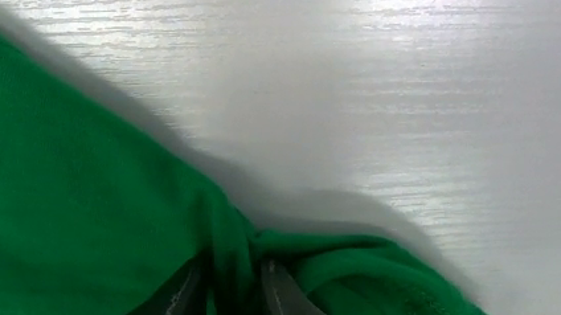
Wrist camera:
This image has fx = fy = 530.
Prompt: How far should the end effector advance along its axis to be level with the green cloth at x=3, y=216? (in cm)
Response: That'd be 1.2 cm.

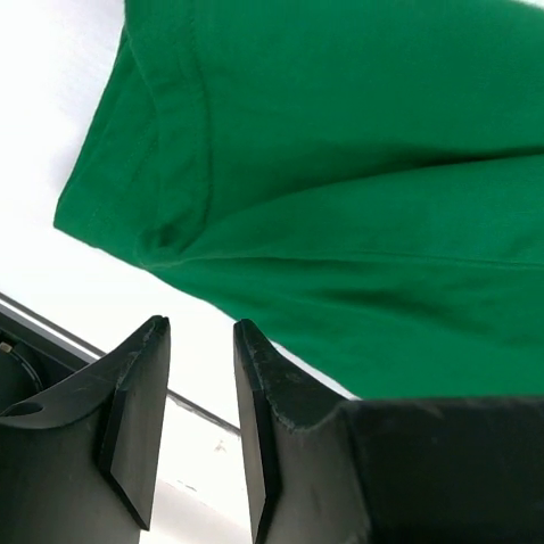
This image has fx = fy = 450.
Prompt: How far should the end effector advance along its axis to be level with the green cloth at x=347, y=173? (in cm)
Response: That'd be 5.0 cm.

